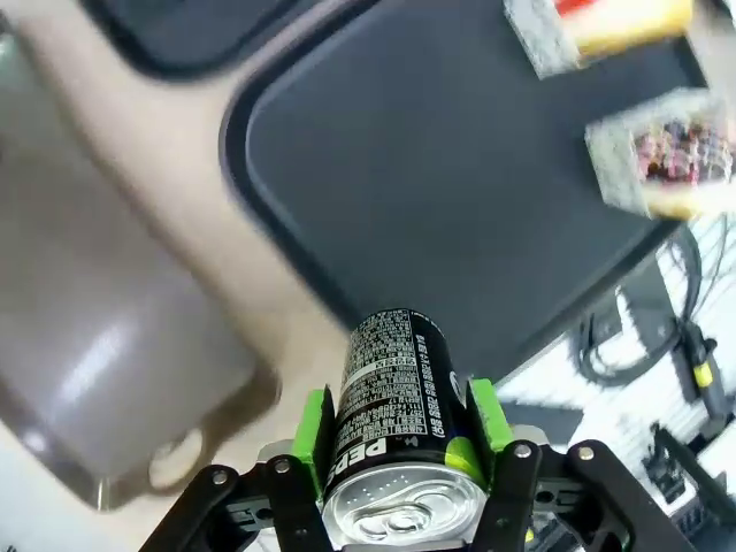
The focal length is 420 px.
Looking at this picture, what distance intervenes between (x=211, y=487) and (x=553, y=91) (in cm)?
28.5

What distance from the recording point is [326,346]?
0.29 meters

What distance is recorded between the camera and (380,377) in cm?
13.8

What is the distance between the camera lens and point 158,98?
22.7 centimetres

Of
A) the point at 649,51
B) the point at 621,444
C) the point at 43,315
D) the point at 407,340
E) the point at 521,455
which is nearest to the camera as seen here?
the point at 521,455

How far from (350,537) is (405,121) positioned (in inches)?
8.80

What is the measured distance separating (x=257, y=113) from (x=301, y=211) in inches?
2.69

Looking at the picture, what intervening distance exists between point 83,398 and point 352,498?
1.038ft

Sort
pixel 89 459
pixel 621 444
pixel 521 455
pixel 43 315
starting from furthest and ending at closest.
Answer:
pixel 621 444, pixel 89 459, pixel 43 315, pixel 521 455

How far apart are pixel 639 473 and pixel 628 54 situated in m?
0.69

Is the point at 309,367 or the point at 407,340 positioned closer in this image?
the point at 407,340

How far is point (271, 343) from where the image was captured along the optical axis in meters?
0.29

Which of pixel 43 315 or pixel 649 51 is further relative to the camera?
pixel 43 315

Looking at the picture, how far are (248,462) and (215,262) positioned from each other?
0.18m

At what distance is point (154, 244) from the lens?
0.26m

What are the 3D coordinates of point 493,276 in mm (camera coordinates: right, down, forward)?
(87, -4, 281)

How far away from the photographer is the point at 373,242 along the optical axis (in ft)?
0.88

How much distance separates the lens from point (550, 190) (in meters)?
0.26

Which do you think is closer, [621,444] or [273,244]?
[273,244]

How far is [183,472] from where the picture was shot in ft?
1.01

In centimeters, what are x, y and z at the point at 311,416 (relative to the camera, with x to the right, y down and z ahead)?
(-1.8, 4.2, 12.6)

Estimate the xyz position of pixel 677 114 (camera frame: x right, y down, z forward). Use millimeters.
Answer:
(208, -112, 207)

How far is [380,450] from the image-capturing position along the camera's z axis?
0.340 ft
